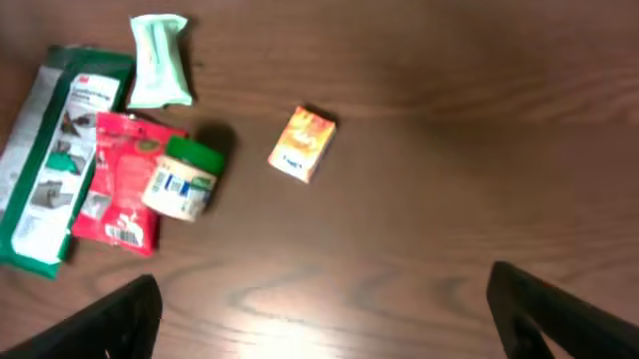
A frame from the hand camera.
Should a centred tool travel towards or away from the right side of the frame to grab the jar? Answer: away from
If the photo were rotated 360 degrees, which side would the jar end up on, left or right? Answer: left
